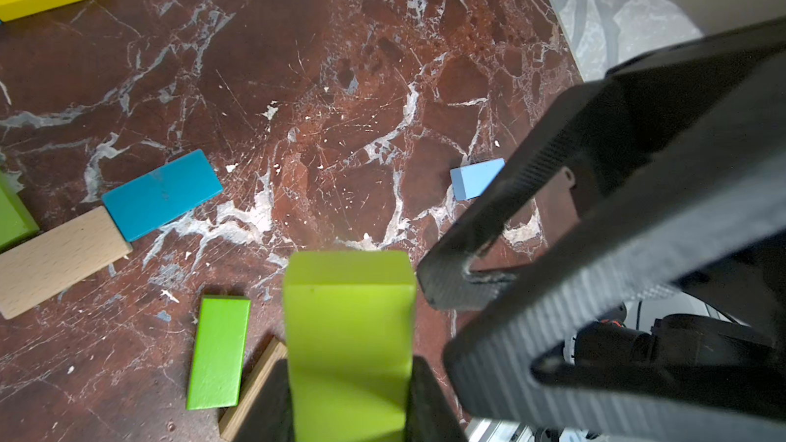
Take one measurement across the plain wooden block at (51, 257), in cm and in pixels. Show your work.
Physical size ≈ 2.9 cm
Edges: (40, 235), (66, 287)
Size in the image = √((66 - 40)² + (287 - 235)²) = 58 px
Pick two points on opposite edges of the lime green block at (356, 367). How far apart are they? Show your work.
Physical size ≈ 2.8 cm
Edges: (289, 367), (411, 367)
Size in the image = 411 - 289 = 122 px
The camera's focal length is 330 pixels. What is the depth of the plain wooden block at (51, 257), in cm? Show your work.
Distance = focal length × physical size / size in the image = 330 × 2.9 / 58 = 16.5 cm
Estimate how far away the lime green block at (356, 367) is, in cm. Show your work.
Distance = focal length × physical size / size in the image = 330 × 2.8 / 122 = 7.6 cm
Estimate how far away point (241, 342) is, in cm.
21.2
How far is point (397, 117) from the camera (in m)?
0.30
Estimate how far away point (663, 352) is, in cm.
27.3
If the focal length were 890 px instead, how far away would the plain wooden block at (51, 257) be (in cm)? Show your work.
Distance = focal length × physical size / size in the image = 890 × 2.9 / 58 = 44.5 cm
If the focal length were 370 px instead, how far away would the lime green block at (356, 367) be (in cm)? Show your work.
Distance = focal length × physical size / size in the image = 370 × 2.8 / 122 = 8.5 cm
